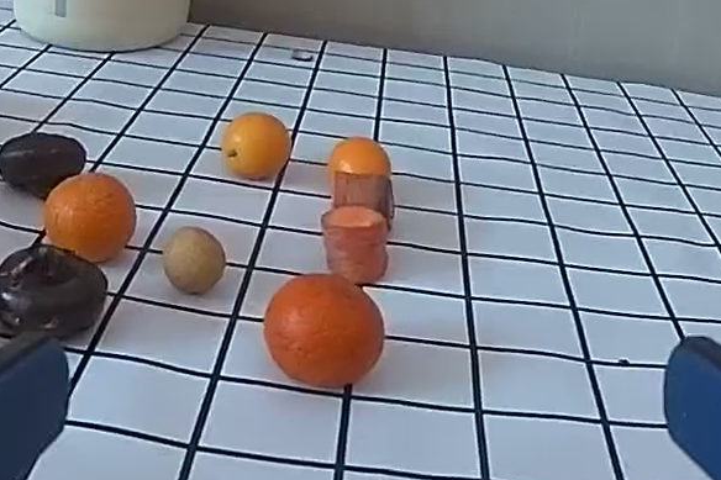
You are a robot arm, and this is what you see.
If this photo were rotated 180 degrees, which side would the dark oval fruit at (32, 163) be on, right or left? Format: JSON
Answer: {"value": "right"}
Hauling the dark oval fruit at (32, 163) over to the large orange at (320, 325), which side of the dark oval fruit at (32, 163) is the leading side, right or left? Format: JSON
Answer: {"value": "right"}
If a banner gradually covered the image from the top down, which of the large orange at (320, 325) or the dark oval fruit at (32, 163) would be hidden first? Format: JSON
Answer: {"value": "the dark oval fruit"}
